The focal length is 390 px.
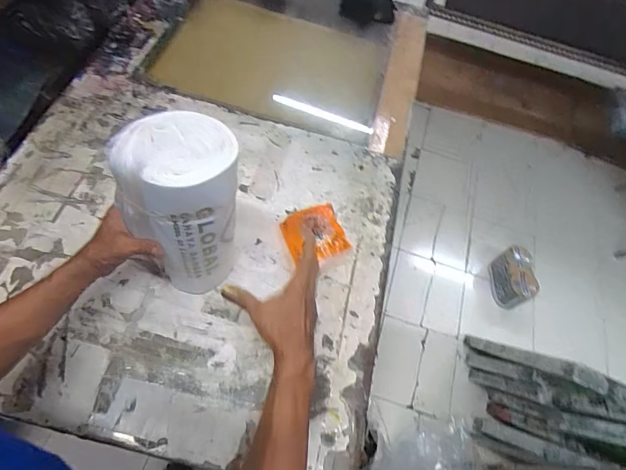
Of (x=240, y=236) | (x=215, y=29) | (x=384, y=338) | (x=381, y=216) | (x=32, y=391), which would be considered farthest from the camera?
(x=384, y=338)

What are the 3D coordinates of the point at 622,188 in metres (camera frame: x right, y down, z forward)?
(1.481, -0.221, 1.890)

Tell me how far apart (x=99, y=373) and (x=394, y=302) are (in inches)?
46.66

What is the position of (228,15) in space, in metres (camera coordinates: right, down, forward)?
(-0.223, -0.580, 1.045)

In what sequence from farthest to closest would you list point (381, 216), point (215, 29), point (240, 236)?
point (215, 29) → point (381, 216) → point (240, 236)

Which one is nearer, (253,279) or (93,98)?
(253,279)

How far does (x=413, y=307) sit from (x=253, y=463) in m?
1.256

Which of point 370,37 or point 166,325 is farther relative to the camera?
point 370,37

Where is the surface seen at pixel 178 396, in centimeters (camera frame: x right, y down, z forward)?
(-19.3, 23.3, 56.9)

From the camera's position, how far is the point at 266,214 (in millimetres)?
741

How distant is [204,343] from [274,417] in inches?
9.13

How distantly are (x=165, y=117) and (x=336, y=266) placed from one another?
0.374 m

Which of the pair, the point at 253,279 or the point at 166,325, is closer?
the point at 166,325

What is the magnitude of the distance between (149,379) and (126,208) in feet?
0.850

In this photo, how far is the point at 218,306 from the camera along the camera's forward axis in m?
0.638

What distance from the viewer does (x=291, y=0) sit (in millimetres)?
1089

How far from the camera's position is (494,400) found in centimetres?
135.4

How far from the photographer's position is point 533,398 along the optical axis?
104.7 centimetres

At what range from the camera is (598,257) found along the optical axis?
1735mm

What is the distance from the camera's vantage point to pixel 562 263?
5.685ft

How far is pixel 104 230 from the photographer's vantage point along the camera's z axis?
1.740 feet

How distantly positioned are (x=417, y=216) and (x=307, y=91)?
90.6 centimetres

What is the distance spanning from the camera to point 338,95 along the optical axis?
3.606 ft
